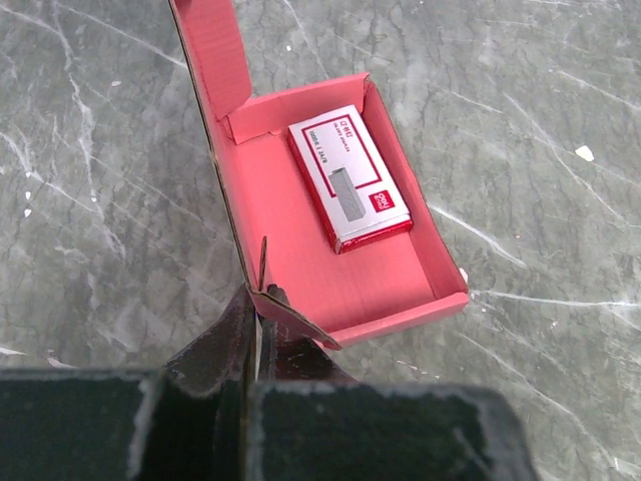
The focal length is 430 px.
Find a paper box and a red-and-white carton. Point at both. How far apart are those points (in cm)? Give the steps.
Paper box: at (290, 252), depth: about 21.5 cm
Red-and-white carton: at (349, 179), depth: about 21.2 cm
Difference in the image plane: about 4.5 cm
Depth difference = 21.5 - 21.2 = 0.3 cm
Distance = sqrt(difference in the image plane^2 + depth difference^2) = sqrt(4.5^2 + 0.3^2) = 4.5 cm
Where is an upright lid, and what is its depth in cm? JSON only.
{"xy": [211, 51], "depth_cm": 18.0}
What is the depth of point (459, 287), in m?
0.188
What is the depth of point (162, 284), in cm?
21.3
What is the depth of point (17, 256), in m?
0.220
